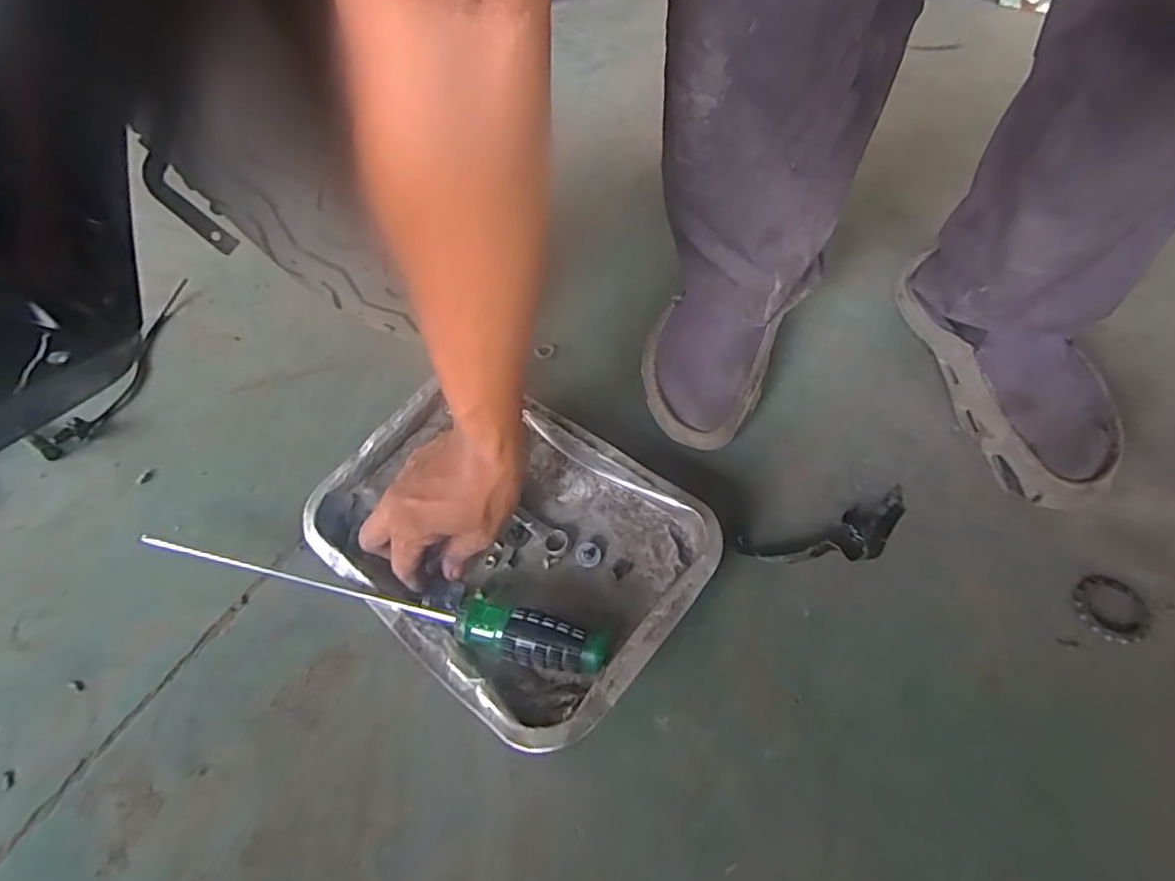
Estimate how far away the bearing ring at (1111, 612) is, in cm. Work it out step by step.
Edges: (1074, 586), (1149, 629)
Physical size ≈ 6.0 cm
Apparent size = √((1149 − 1074)² + (629 − 586)²) = 86 px
Focal length ≈ 600 px
Depth = focal length × physical size / apparent size = 600 × 6.0 / 86 = 41.9 cm
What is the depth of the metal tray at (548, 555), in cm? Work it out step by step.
Edges: (384, 421), (643, 669)
Physical size ≈ 28.2 cm
Apparent size = √((643 − 384)² + (669 − 421)²) = 359 px
Depth = focal length × physical size / apparent size = 600 × 28.2 / 359 = 47.1 cm
